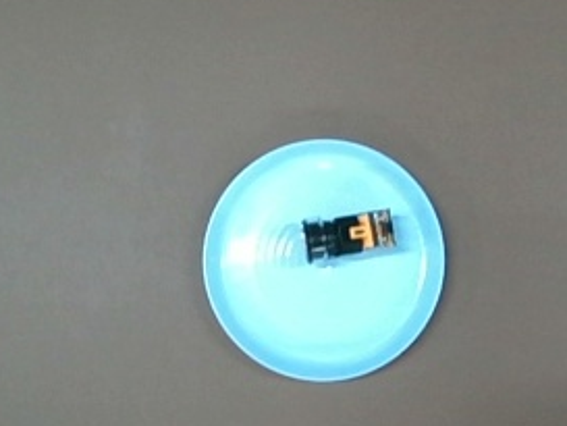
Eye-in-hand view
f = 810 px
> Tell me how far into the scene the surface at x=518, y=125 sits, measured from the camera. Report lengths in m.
Around 0.636 meters.
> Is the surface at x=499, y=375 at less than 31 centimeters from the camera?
Nope.
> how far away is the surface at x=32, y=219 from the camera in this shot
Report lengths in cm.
Around 66.5 centimeters.
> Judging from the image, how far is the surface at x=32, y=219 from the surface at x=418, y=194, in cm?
Around 30.5 centimeters.
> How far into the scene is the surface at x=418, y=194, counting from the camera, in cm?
Around 62.1 centimeters.
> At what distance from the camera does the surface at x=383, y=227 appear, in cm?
Around 61.1 centimeters.
